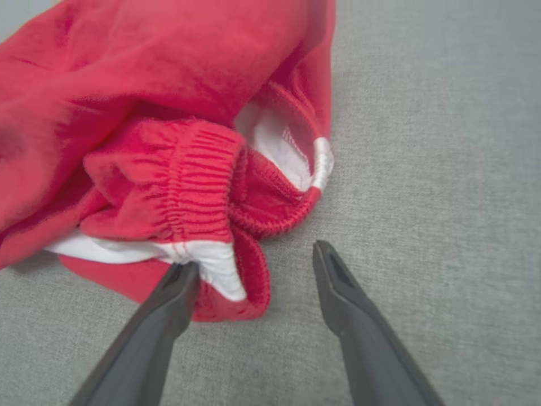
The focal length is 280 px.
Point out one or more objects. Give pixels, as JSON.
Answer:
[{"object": "bunched elastic waistband", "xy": [198, 180]}]

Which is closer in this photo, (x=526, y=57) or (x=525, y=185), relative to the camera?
(x=525, y=185)

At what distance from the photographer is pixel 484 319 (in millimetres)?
99

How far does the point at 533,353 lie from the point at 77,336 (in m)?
0.194

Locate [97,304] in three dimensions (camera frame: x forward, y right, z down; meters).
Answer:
(0.137, -0.092, 0.054)

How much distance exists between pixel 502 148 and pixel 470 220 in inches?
1.68

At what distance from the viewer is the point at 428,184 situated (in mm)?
131

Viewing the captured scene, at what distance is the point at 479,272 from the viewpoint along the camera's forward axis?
10.7 centimetres

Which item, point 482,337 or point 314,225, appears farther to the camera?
point 314,225

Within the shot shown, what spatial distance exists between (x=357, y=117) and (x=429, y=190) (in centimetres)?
5.8

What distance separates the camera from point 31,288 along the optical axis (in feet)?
0.504

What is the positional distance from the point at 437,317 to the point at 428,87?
12.4 centimetres

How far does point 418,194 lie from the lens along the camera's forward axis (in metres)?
0.129

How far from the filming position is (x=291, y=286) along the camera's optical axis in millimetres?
119

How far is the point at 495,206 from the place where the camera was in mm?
119

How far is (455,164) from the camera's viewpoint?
0.133m

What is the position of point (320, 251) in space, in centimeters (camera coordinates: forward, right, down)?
(9.9, 1.8, 1.7)

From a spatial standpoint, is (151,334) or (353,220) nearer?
(151,334)
